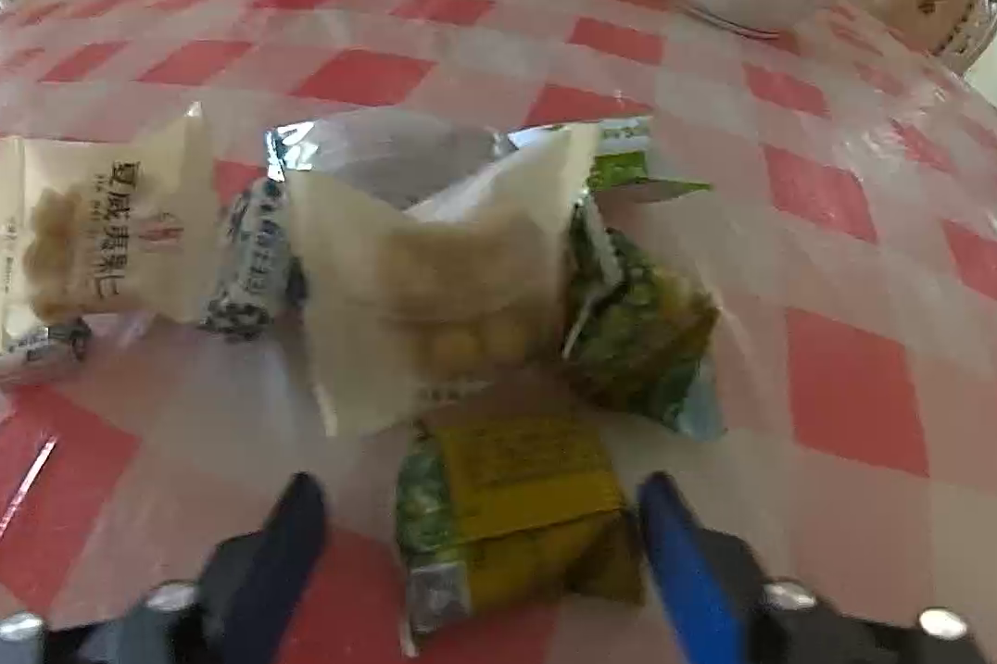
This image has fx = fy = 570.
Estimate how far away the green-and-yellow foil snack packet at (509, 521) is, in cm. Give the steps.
Physical size ≈ 4.6 cm
Edge pixels: (398, 544), (624, 498)
Apparent size = √((624 - 398)² + (544 - 498)²) = 231 px
Distance from the camera = focal length · physical size / apparent size = 570 · 4.6 / 231 = 11.4 cm
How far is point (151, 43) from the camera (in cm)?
28.8
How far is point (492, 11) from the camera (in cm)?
32.0
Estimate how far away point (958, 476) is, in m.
0.136
